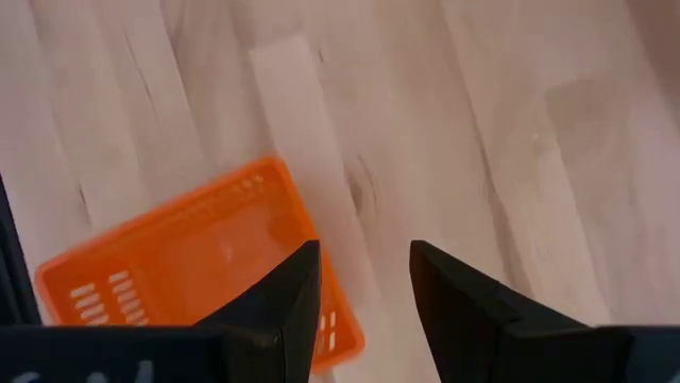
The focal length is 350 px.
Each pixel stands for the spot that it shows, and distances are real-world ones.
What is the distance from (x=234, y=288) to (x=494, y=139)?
7.86 inches

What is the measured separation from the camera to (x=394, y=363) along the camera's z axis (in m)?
0.229

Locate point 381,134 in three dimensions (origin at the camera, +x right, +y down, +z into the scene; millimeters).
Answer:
(30, -39, 228)

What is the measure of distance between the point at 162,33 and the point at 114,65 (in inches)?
1.61

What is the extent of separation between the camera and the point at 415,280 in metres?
0.100

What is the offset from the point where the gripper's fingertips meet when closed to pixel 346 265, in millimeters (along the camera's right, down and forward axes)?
(-4, 30, 121)

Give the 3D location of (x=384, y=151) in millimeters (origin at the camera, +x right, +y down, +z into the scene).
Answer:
(31, -28, 228)

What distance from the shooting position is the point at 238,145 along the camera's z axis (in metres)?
0.234

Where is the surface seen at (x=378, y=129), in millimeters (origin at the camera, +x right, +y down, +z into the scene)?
(28, -42, 228)

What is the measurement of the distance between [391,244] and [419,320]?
54mm

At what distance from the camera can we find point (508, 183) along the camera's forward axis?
0.734 ft

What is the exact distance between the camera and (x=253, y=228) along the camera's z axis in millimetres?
233

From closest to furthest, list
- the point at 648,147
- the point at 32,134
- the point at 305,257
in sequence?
the point at 305,257, the point at 648,147, the point at 32,134

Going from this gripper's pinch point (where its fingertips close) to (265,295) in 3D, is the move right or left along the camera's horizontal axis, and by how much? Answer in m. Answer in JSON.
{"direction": "left", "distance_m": 0.025}

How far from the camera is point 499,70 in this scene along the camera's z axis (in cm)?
22.4

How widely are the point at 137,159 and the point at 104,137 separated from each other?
2.9 cm

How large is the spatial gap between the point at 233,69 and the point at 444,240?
0.183 meters

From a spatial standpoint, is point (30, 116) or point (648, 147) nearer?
point (648, 147)

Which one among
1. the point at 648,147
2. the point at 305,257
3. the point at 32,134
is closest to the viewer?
the point at 305,257

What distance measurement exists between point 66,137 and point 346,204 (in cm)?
20.5

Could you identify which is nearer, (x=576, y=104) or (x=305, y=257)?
(x=305, y=257)

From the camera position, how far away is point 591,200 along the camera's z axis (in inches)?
8.70

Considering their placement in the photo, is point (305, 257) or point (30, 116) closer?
point (305, 257)

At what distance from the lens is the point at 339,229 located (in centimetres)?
23.0

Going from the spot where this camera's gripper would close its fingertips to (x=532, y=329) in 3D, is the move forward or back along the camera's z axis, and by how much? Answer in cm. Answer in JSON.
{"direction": "back", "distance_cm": 5.3}

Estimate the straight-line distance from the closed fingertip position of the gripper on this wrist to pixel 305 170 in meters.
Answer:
0.131

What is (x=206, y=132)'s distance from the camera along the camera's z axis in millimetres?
236
